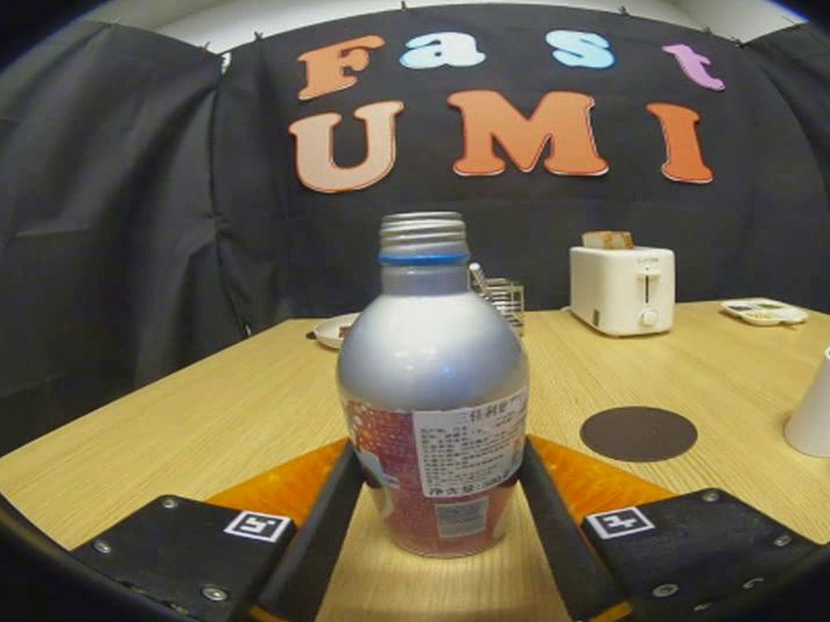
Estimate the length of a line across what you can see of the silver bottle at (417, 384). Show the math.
True size ≈ 5.9 cm
Opposite edges: (339, 384), (527, 384)
Apparent size = 527 − 339 = 188 px
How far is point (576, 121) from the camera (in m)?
0.824
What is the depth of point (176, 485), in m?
0.220
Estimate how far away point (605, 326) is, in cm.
55.8
